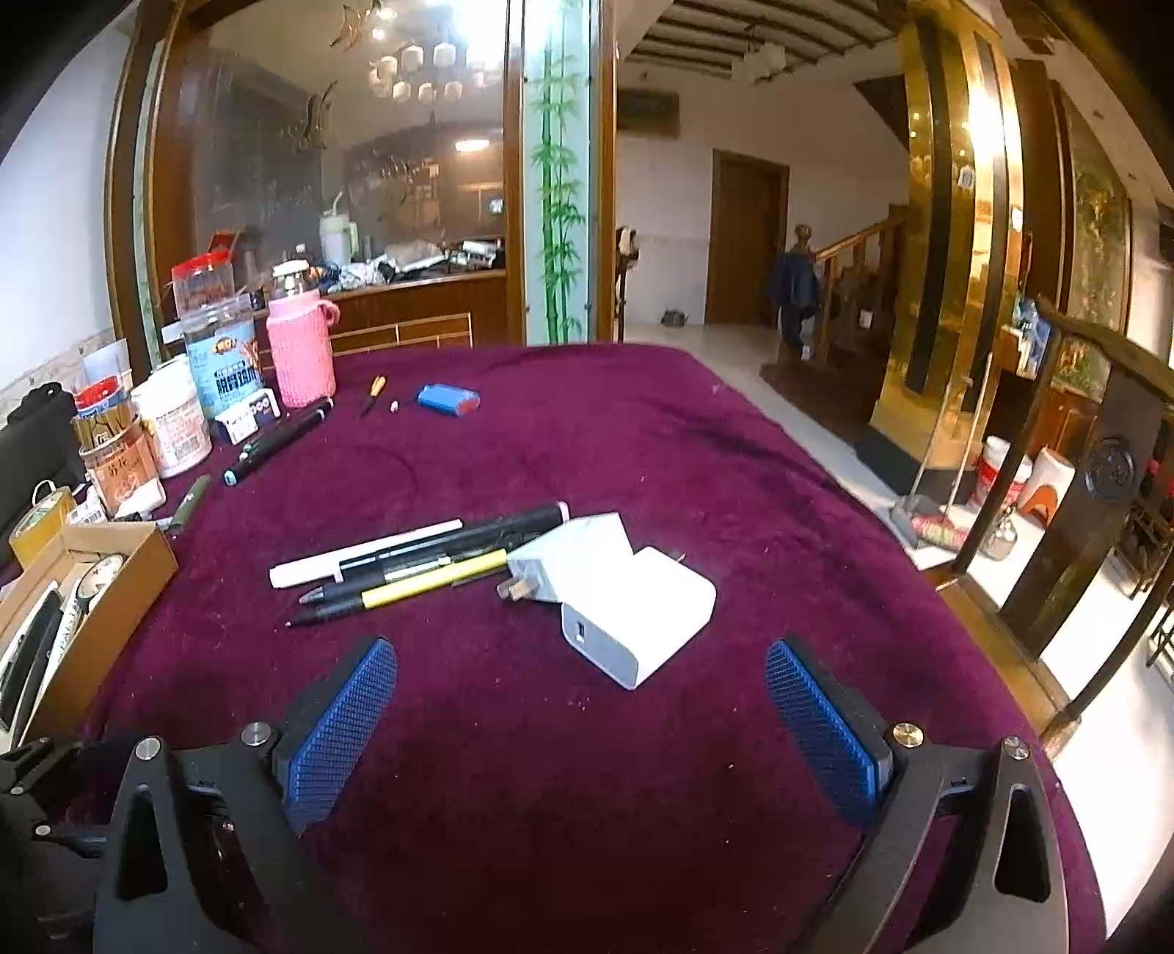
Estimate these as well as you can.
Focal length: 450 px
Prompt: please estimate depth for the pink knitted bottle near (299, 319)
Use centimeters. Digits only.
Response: 42.2

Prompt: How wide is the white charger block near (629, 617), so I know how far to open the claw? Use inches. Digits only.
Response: 2.4

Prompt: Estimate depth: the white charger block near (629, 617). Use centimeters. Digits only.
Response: 18.4

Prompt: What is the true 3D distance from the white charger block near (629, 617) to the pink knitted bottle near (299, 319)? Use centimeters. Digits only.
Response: 49.9

